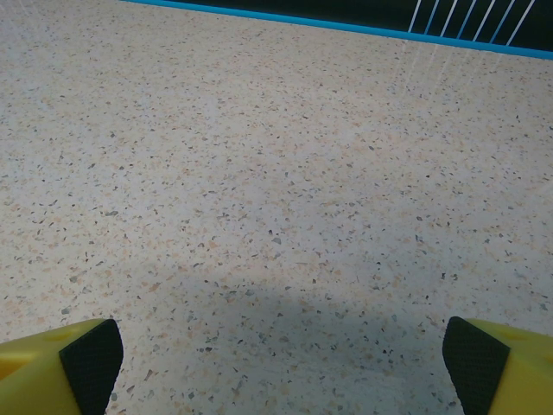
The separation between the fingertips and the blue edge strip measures 15 in.
